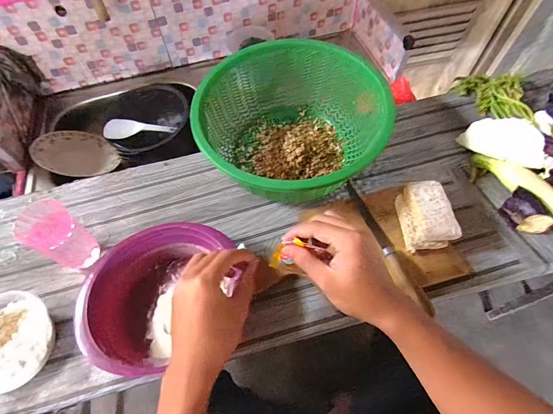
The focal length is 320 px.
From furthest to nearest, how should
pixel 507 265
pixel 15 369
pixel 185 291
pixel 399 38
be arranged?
pixel 399 38, pixel 507 265, pixel 15 369, pixel 185 291

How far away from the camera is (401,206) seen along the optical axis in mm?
542

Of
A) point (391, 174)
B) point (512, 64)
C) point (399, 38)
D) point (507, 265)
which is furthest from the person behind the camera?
point (512, 64)

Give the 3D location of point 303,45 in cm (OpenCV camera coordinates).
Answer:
(5.1, -31.1, 61.7)

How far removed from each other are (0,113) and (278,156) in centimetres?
66.6

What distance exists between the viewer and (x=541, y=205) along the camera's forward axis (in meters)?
0.542

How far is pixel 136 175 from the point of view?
633mm

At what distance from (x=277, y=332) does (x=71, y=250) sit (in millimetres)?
348

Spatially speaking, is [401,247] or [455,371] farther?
[401,247]

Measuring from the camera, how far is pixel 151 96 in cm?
87.5

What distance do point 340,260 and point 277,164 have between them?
0.309 m

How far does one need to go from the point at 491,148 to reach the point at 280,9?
0.645 metres

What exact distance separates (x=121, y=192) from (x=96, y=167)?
261mm

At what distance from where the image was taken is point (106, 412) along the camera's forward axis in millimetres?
1130

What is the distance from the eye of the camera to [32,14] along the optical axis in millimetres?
708

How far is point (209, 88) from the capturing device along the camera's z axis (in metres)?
0.558

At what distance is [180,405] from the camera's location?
29.8 cm

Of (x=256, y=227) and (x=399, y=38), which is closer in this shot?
(x=256, y=227)

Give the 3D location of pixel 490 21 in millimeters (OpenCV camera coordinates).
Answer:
(794, -695, 1245)

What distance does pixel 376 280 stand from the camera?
33.7 centimetres

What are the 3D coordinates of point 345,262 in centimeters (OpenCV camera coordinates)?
(7.1, 5.7, 33.7)

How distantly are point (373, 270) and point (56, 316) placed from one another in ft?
1.593

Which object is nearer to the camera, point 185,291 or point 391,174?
point 185,291
